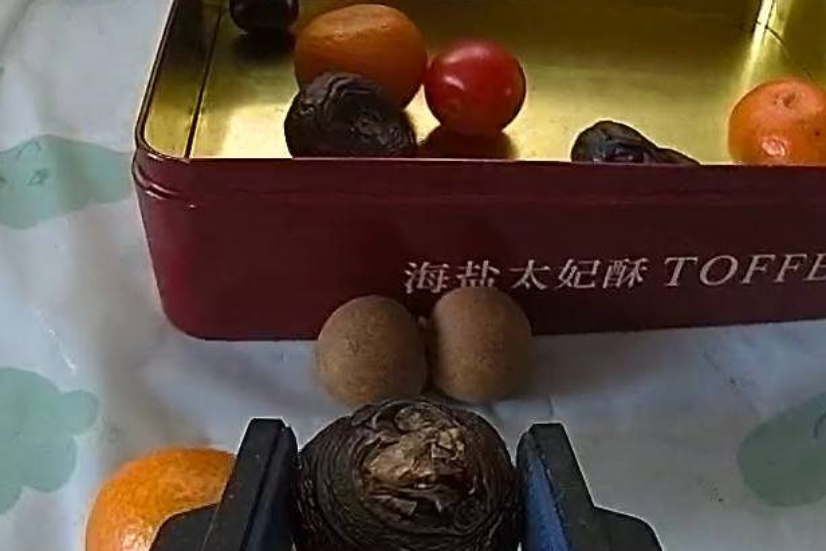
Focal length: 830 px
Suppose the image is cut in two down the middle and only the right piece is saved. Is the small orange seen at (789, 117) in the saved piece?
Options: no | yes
yes
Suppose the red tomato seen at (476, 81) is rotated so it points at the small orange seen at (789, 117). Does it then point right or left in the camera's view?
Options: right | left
right
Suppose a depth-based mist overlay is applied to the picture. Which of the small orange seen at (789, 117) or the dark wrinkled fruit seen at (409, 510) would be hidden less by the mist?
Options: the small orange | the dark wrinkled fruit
the dark wrinkled fruit
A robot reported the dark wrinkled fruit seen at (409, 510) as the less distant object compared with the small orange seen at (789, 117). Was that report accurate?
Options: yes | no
yes
